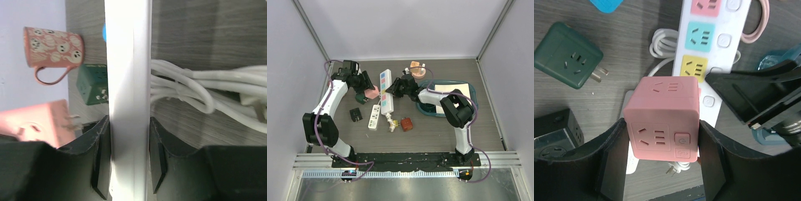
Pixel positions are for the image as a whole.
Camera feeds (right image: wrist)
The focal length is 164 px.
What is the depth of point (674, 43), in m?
0.260
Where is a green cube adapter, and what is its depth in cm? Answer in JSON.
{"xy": [567, 54], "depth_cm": 18.0}
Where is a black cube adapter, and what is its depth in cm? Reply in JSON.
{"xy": [555, 138], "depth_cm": 20.6}
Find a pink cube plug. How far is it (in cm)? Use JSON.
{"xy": [661, 113], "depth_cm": 12.0}
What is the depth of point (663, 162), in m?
0.392
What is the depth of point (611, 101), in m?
0.280
